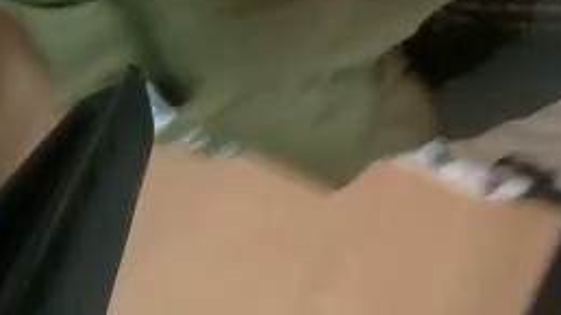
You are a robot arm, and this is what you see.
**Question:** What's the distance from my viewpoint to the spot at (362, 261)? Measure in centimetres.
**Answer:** About 80.3 centimetres

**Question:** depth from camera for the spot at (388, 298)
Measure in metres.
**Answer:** About 0.825 metres

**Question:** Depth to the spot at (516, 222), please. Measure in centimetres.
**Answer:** About 85.9 centimetres

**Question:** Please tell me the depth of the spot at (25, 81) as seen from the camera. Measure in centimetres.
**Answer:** About 65.6 centimetres

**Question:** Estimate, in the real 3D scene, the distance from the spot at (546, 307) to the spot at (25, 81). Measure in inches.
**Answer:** About 26.3 inches

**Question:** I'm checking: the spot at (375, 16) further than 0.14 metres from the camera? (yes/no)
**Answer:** Yes

